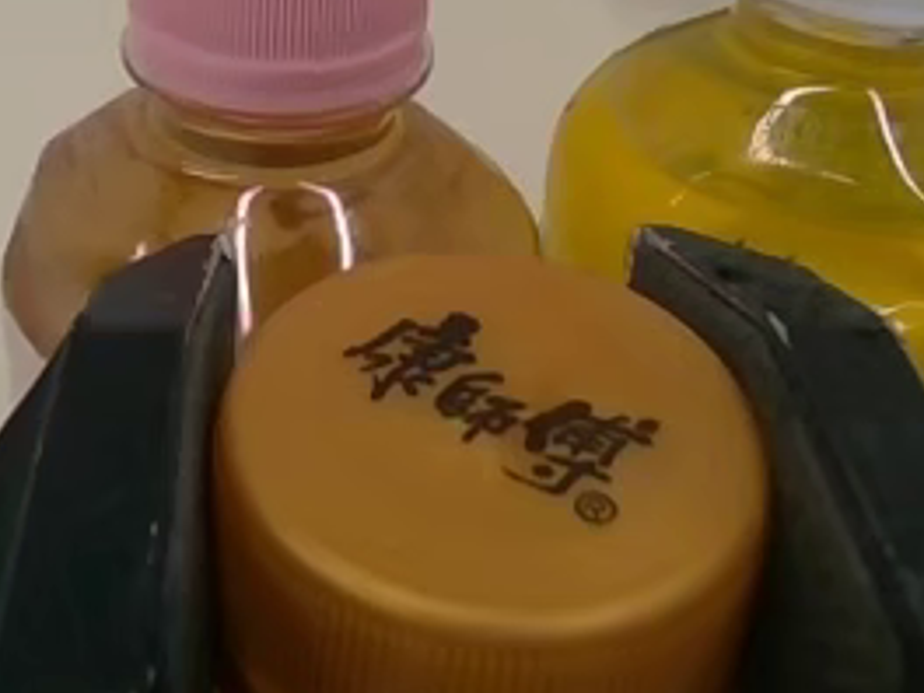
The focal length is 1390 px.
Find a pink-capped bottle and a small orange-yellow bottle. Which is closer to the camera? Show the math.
Pink-capped bottle: pixel (271, 127), depth: about 12.8 cm
Small orange-yellow bottle: pixel (491, 474), depth: about 7.1 cm
Comparison: 7.1 < 12.8
Answer: small orange-yellow bottle
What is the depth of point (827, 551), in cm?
6.4
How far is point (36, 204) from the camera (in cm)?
15.0
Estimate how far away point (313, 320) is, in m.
0.08
